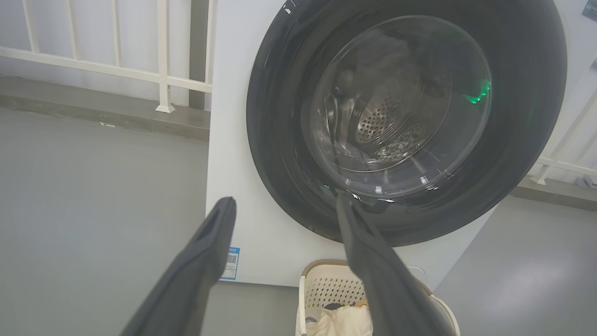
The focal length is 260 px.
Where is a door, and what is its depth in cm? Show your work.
Location: (283, 130)
Opposite edges: (246, 110), (559, 110)
Size in the image = 559 − 246 = 313 px
Real size ≈ 47.3 cm
Depth = focal length × real size ÷ size in the image = 260 × 47.3 ÷ 313 = 39.3 cm
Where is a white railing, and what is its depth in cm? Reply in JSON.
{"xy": [116, 70], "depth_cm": 116.5}
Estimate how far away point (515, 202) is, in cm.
142.1
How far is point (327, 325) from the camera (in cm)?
48.9
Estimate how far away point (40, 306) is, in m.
0.478
